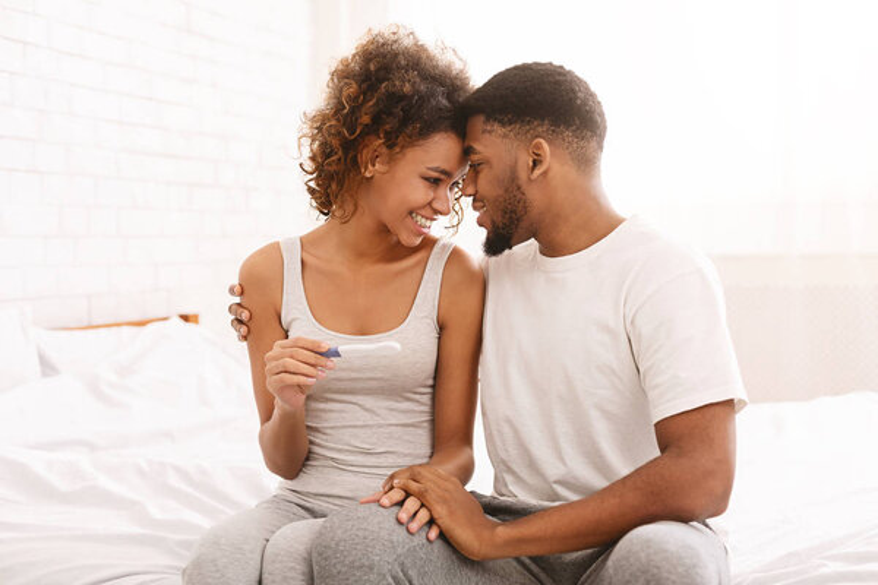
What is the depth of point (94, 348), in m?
2.303
